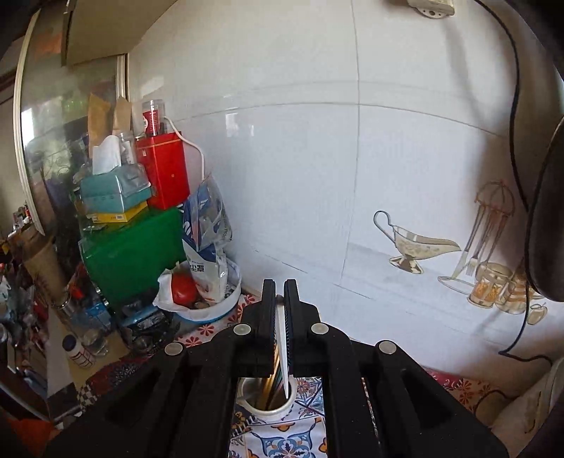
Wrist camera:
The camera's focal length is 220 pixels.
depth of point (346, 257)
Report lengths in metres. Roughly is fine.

0.33

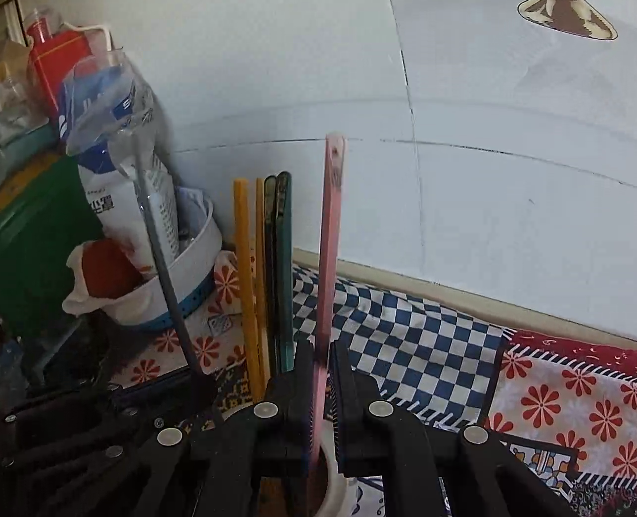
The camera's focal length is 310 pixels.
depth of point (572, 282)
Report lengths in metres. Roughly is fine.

0.17

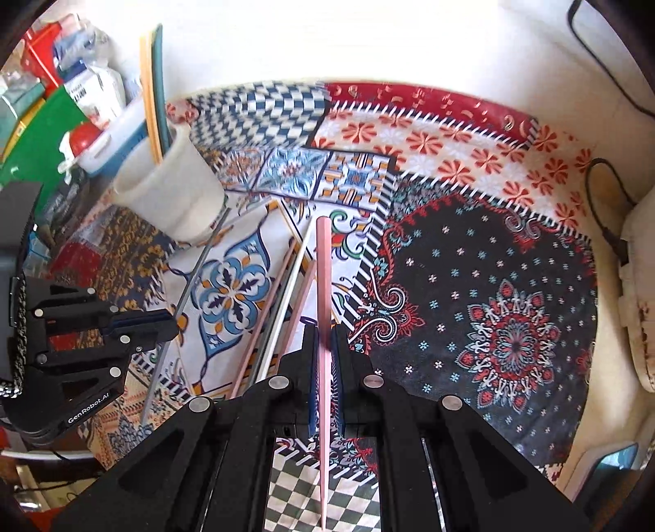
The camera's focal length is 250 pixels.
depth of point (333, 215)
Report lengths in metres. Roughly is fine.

0.22

